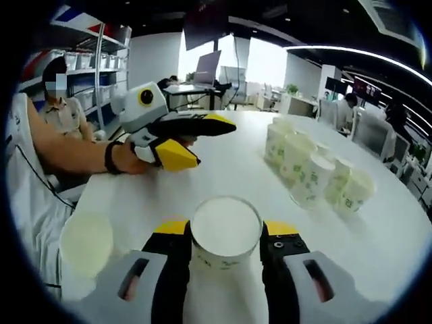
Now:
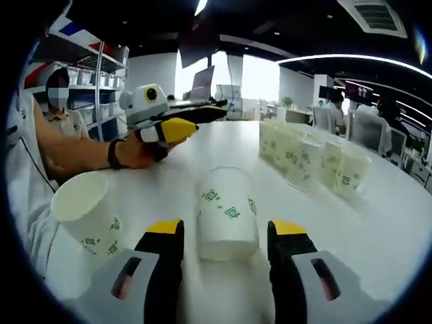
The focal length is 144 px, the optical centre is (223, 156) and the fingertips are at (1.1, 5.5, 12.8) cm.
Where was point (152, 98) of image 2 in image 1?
[148, 102]
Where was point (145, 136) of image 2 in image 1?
[140, 154]
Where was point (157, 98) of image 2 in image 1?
[153, 101]
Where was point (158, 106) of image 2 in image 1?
[155, 110]
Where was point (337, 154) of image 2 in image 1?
[345, 174]
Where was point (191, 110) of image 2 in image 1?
[191, 118]
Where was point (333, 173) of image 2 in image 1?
[338, 190]
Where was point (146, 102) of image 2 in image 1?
[141, 107]
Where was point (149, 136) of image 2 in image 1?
[144, 155]
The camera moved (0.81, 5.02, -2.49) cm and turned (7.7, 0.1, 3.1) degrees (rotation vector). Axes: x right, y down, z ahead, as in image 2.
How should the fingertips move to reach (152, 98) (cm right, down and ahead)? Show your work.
Same point in image 1: (148, 102)
Lens distortion: too large to triangulate
Estimated depth ≈ 22.1 cm
Right of the camera ≈ -12.8 cm
Down from the camera ≈ -10.5 cm
Offset = (right, down, depth) − fingertips = (-12.8, -10.5, 22.1) − (1.1, 5.5, 12.8) = (-13.9, -16.0, 9.3) cm
Between the fingers? no
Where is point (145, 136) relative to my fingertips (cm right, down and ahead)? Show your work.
Same point in image 1: (140, 154)
Lens distortion: large, but it mostly cancels out here
With the camera's turn undone = (140, 154) rotated by (-7.7, -0.1, -3.1) degrees = (139, 178)
Shift in y = 178 − 136 = 42 px
Pixels from centre = 178 − 156 = 22 px
Depth = (focal length × move down − pixels from centre × move ahead) / shift = (144 × 5.02 − 22 × (-2.49)) / 42 = (722.88 − (-54.78)) / 42 = 777.66 / 42 = 18.5 cm
Right of the camera ≈ -11.4 cm
Down from the camera ≈ -2.9 cm
Offset = (right, down, depth) − fingertips = (-11.4, -2.9, 18.5) − (1.1, 5.5, 12.8) = (-12.5, -8.4, 5.7) cm
Between the fingers? no
